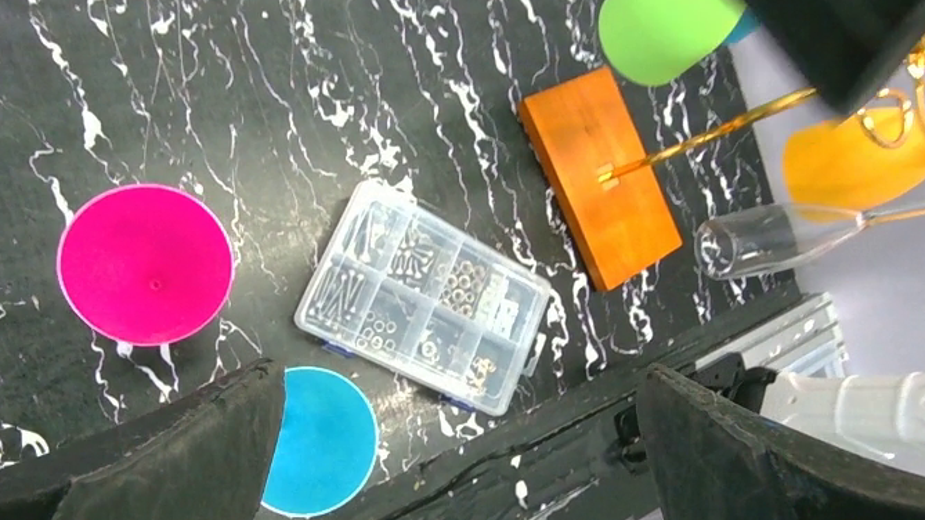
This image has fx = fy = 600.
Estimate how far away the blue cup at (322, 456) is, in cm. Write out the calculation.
Actual span ≈ 8.2 cm
Edges: (311, 516), (338, 373)
Span in the image = sqrt((338 - 311)^2 + (516 - 373)^2) = 146 px
Depth = focal length * actual span / span in the image = 600 * 8.2 / 146 = 33.7 cm
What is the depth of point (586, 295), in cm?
63.2
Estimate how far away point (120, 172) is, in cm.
44.9
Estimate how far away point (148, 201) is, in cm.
31.9
